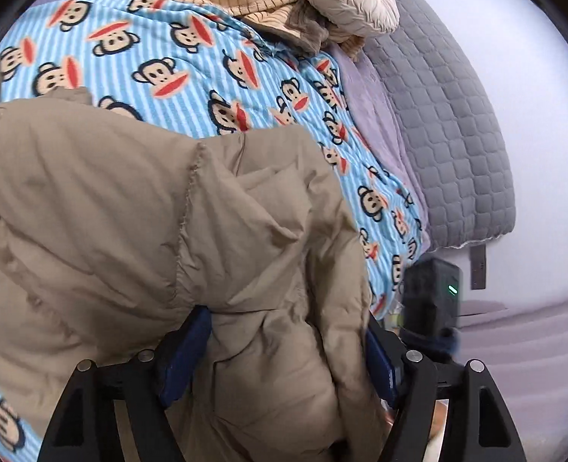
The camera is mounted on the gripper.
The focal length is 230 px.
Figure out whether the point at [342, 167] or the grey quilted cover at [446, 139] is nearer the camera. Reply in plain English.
Between the grey quilted cover at [446, 139] and the point at [342, 167], the one more in the foreground is the point at [342, 167].

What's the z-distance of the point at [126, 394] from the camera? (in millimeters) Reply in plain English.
The camera sees the point at [126, 394] at a depth of 45 millimeters.

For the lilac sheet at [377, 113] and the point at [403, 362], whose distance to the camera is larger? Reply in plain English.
When the lilac sheet at [377, 113] and the point at [403, 362] are compared by camera distance, the farther is the lilac sheet at [377, 113].

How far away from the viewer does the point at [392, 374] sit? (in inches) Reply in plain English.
The distance between the lens and the point at [392, 374] is 2.5 inches.

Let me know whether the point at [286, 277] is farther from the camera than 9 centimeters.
yep

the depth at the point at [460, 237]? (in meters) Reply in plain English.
The depth of the point at [460, 237] is 0.732 meters.

